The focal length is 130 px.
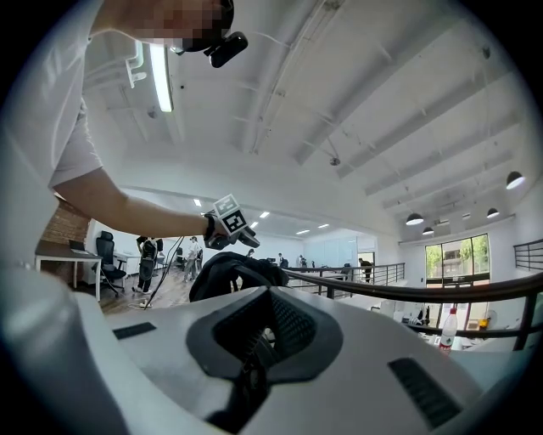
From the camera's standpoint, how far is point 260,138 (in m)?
2.207

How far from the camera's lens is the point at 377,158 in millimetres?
2578

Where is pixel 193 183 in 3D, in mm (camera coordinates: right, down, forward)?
(-1449, -667, 2108)

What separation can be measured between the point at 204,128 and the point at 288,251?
17.719 ft

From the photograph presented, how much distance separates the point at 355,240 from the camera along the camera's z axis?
4684mm

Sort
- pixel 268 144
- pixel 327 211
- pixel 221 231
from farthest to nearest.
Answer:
1. pixel 327 211
2. pixel 268 144
3. pixel 221 231

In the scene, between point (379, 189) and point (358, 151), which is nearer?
point (358, 151)

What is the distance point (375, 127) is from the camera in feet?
6.163

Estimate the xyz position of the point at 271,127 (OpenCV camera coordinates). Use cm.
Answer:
(0.7, -161.4, 193.9)

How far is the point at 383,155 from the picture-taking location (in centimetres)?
242.3

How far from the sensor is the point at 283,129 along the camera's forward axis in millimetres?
2194

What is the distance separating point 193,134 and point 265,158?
5.389ft

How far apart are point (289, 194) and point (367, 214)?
10.141 feet

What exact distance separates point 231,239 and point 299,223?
5.026 meters

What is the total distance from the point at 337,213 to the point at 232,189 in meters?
2.705

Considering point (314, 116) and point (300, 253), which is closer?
point (314, 116)

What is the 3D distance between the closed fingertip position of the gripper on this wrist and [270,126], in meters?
2.443

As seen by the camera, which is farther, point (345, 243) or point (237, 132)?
point (345, 243)

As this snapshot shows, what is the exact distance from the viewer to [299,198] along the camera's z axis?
2888mm

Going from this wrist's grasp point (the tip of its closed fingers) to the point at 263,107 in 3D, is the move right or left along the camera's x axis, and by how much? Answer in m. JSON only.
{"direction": "left", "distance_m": 0.119}

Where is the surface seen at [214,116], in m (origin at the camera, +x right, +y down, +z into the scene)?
(-1.031, -1.859, 1.828)

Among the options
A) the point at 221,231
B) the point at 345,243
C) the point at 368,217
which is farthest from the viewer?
the point at 345,243

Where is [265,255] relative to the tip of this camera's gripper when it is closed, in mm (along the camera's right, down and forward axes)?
(-240, 1524, 5498)

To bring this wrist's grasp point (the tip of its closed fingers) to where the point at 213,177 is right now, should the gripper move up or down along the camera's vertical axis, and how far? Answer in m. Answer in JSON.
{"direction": "up", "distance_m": 0.857}

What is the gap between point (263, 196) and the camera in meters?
2.561

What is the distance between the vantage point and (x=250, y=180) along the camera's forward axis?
8.295ft

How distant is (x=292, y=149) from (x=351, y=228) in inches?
112.09
